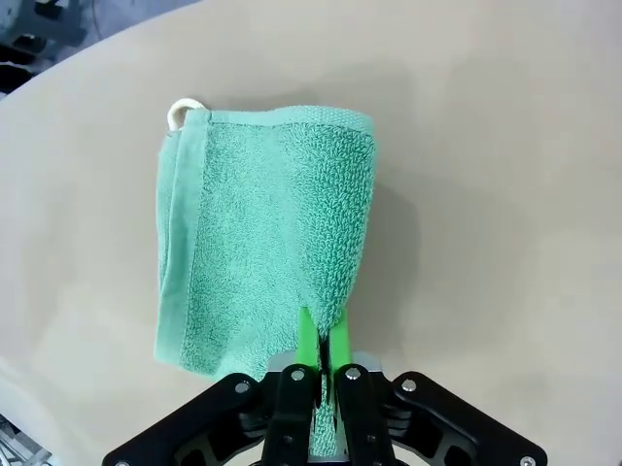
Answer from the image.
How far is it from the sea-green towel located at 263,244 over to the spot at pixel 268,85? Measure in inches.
Just about 4.6 inches.
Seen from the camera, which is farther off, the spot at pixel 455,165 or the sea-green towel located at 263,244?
That's the spot at pixel 455,165.
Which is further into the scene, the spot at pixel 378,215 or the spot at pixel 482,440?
Looks like the spot at pixel 378,215.
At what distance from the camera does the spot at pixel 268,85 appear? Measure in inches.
Depth: 8.4 inches.
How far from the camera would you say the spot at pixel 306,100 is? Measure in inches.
Roughly 8.2 inches.
